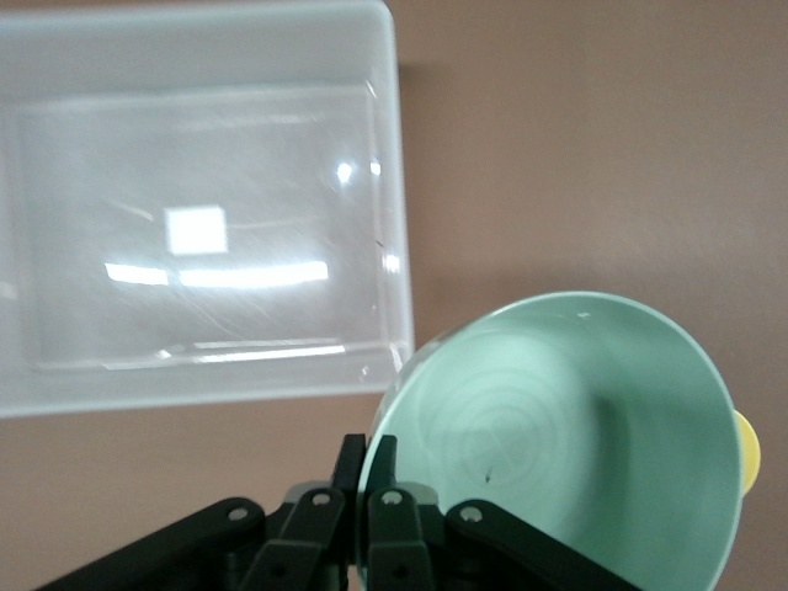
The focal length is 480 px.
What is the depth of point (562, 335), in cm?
18.0
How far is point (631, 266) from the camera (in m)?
0.398
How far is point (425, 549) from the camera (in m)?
0.092
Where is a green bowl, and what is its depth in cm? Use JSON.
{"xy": [570, 409], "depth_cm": 18.6}
